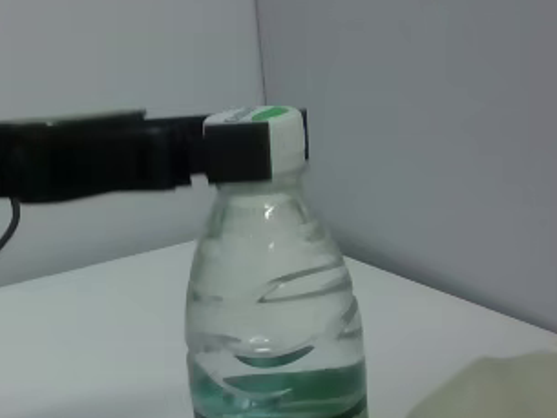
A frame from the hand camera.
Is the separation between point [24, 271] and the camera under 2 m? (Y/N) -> Y
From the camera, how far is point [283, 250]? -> 0.342 m
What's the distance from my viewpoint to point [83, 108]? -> 0.814 m
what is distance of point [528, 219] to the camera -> 0.621 m
